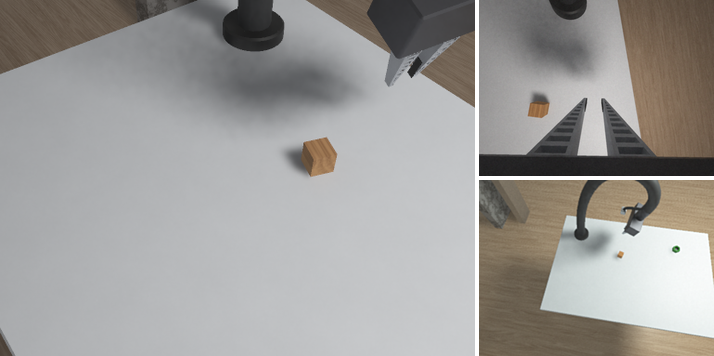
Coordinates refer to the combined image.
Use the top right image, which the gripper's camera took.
For point (561, 115) and point (632, 35), whose distance to the camera is larger? point (632, 35)
What's farther from the viewpoint: point (676, 153) or the block at (538, 109)? point (676, 153)
distance from camera to point (693, 8), in millimeters? No need to be exact. Leave out the unit. 1137
Tell me if point (582, 149) is beyond 150 mm from the camera. yes
